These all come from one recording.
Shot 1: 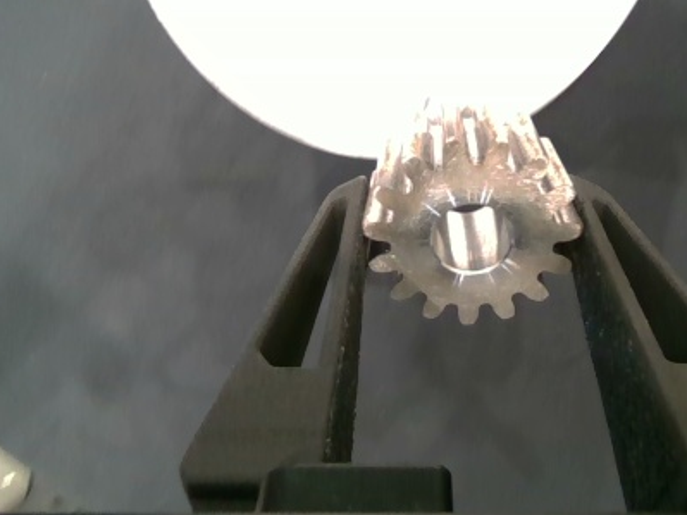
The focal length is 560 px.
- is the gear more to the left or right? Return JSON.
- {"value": "right"}
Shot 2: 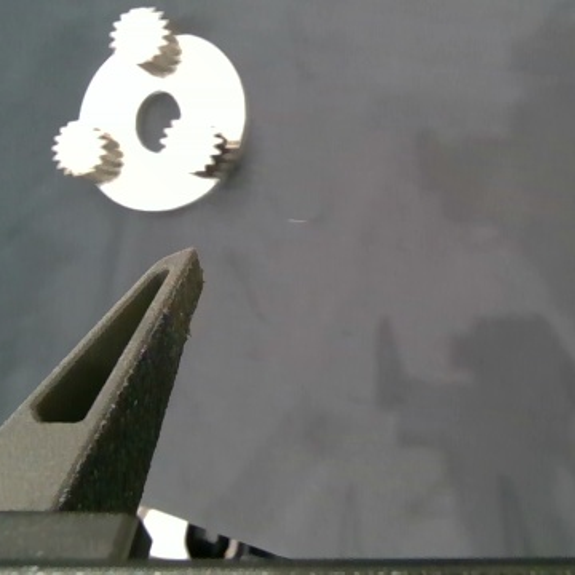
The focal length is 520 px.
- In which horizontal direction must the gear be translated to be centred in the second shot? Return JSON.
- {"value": "right"}
